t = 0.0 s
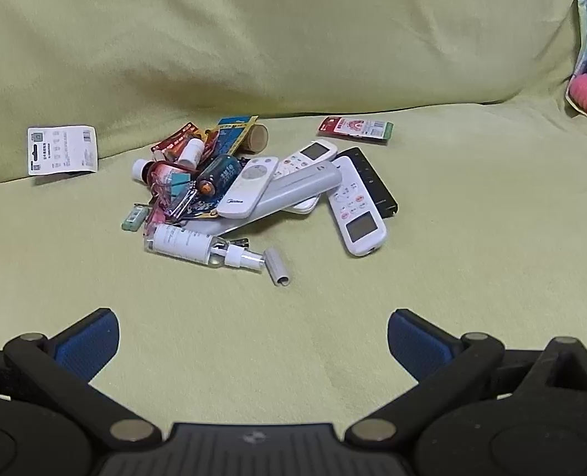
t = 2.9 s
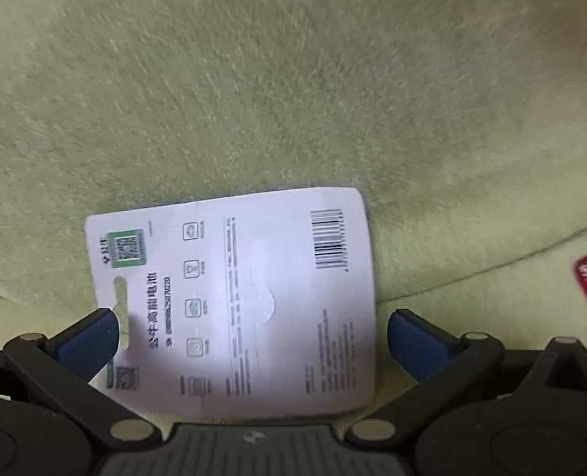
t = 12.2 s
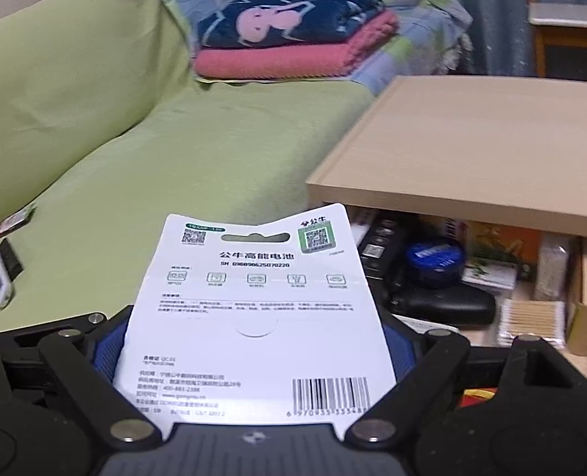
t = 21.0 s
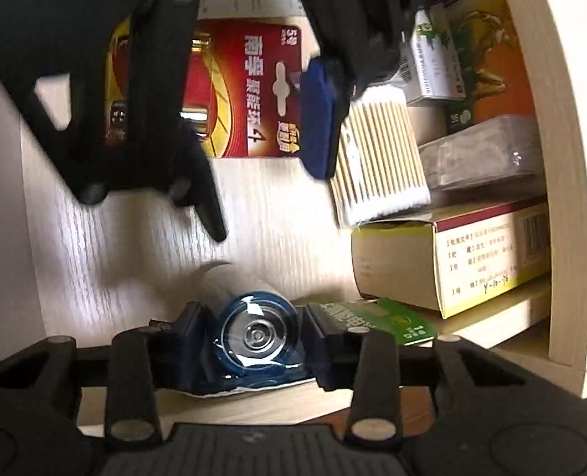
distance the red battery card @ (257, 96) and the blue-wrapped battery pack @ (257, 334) 13.1 cm.
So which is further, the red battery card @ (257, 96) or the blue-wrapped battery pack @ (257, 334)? The red battery card.
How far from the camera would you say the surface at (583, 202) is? 14.7 cm.
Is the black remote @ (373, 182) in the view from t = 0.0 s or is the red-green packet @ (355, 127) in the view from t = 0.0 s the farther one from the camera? The red-green packet.
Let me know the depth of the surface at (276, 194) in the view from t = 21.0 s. 22.2 cm.
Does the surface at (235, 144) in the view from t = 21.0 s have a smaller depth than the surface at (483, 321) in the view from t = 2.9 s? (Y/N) N.
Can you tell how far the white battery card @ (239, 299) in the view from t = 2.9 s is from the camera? 15.0 cm.
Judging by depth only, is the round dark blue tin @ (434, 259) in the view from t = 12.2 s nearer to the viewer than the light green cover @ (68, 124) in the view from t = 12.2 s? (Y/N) Y.
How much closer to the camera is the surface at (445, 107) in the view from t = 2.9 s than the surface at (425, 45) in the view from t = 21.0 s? 9.6 cm.
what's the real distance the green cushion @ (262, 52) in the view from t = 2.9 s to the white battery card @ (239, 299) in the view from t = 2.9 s 8.8 cm.
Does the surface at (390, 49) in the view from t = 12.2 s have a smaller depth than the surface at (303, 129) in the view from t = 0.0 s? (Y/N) N.
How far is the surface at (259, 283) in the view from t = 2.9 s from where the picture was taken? 15.0 cm.
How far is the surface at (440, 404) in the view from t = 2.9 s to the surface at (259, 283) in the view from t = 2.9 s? 9.5 cm.
